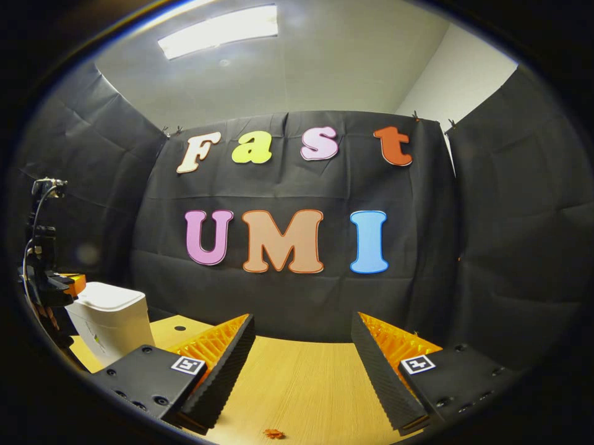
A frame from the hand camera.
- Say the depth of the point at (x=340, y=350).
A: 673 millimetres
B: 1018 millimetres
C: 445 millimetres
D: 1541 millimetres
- A
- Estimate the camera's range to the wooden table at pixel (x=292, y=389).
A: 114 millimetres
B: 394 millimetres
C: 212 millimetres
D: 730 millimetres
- B
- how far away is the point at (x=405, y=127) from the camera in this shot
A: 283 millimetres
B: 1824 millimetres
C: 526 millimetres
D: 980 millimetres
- D
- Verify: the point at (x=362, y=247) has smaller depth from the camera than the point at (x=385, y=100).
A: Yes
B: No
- A
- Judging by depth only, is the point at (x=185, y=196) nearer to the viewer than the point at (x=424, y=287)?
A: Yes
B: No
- B
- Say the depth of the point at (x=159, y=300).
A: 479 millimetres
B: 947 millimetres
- B
